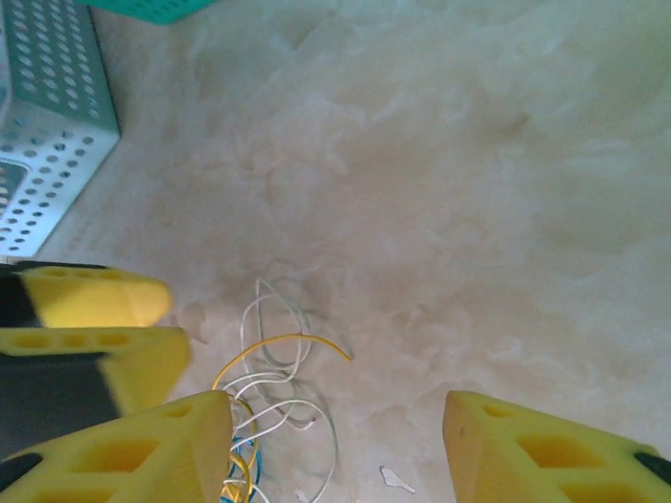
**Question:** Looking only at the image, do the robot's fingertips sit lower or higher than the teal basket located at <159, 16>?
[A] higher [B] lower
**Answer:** [B]

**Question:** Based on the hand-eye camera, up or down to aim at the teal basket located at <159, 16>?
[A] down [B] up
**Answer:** [B]

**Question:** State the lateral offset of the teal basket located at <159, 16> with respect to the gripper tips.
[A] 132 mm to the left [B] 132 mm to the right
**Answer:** [A]

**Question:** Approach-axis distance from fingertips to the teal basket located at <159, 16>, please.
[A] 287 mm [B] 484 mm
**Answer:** [A]

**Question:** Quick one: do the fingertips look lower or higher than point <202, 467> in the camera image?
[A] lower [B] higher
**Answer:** [B]

